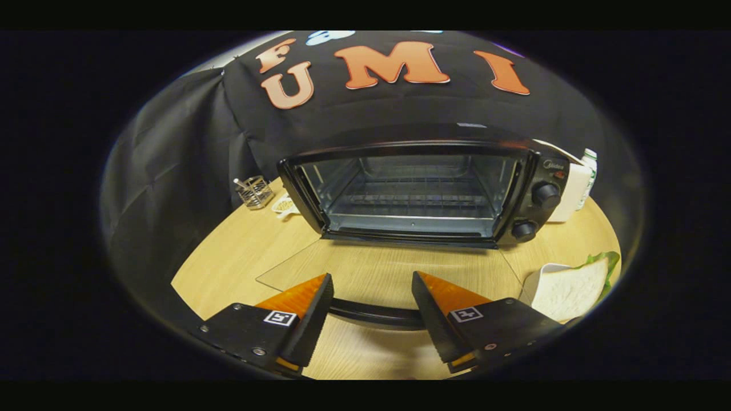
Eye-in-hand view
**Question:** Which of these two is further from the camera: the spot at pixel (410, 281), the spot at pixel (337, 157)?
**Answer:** spot at pixel (410, 281)

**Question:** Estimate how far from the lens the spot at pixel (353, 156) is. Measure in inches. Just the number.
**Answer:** 7.7

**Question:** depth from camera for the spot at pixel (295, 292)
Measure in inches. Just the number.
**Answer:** 4.3

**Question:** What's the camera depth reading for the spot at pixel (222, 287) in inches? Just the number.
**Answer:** 11.7

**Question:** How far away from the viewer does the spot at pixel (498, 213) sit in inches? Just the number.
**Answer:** 8.0

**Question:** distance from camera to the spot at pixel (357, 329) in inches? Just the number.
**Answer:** 7.9

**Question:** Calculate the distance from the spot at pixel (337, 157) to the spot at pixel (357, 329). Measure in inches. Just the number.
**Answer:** 9.8

